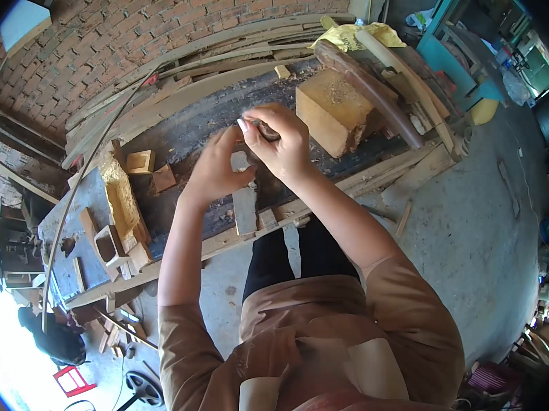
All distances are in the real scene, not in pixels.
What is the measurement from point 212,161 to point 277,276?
0.423 m

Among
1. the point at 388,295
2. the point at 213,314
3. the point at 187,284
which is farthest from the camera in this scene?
the point at 213,314

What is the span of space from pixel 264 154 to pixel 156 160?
45.4 centimetres

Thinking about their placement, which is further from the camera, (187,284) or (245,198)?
(245,198)

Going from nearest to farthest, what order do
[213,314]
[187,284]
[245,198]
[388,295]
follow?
1. [388,295]
2. [187,284]
3. [245,198]
4. [213,314]

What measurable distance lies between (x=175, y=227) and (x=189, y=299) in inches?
4.78

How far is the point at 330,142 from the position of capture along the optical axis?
0.462 meters

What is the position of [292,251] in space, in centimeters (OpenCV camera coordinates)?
(10.3, 25.5, 115.0)

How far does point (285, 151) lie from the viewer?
23.4 centimetres

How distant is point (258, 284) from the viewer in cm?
56.1

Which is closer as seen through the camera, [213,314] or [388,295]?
[388,295]

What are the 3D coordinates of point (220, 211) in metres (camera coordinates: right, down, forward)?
(-0.131, 0.014, 0.500)

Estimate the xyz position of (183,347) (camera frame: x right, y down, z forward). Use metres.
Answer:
(-0.120, 0.191, 0.216)

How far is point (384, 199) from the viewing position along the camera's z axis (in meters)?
1.163

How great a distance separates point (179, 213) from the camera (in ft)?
0.929

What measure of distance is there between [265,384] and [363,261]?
0.241 metres

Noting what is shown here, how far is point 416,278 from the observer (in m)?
0.234

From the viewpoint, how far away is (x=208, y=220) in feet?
1.634

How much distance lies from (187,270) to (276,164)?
201mm

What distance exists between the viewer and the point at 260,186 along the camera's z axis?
48.8 centimetres

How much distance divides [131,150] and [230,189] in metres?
0.494

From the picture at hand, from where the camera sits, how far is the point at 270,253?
0.690 metres
